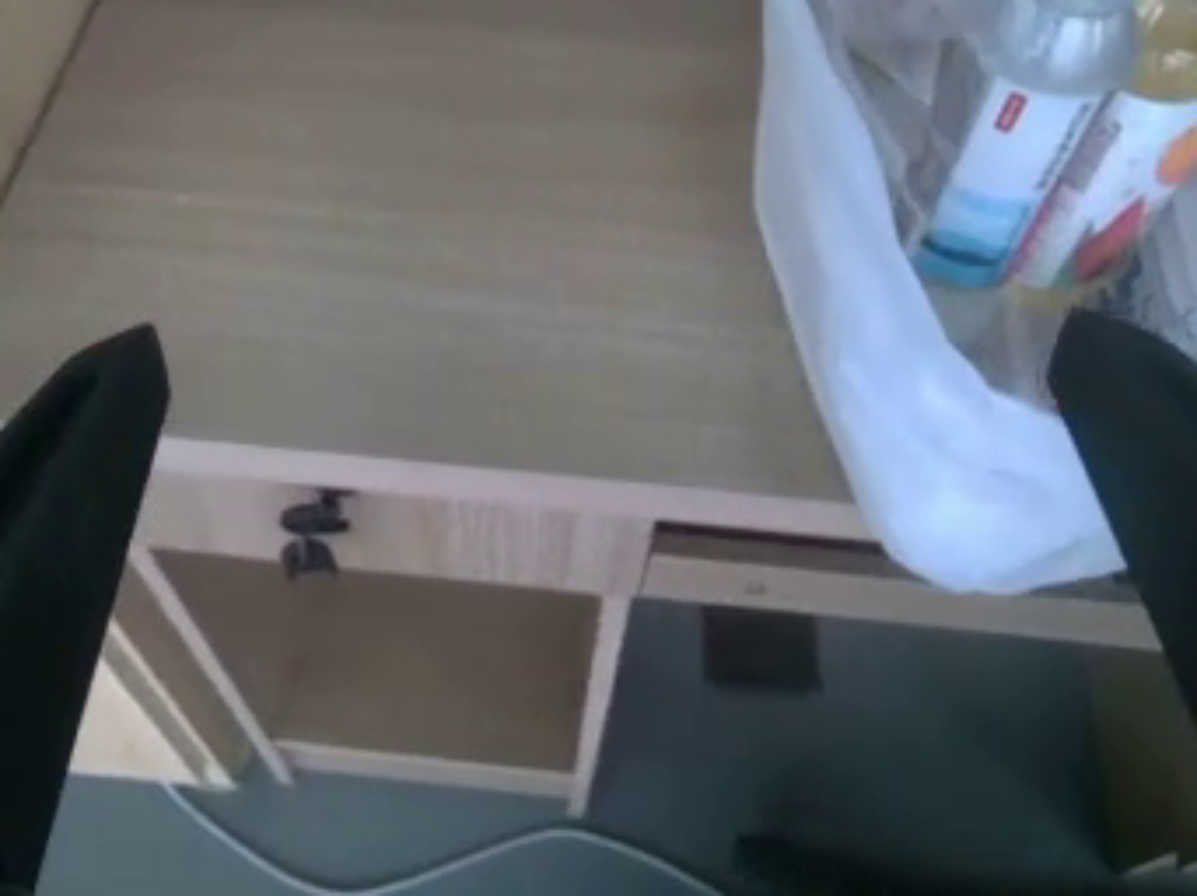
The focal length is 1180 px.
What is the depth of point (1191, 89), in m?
0.406
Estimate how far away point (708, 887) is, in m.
1.033
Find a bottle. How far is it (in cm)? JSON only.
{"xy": [1030, 71], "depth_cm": 37.7}
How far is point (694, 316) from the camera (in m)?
0.508
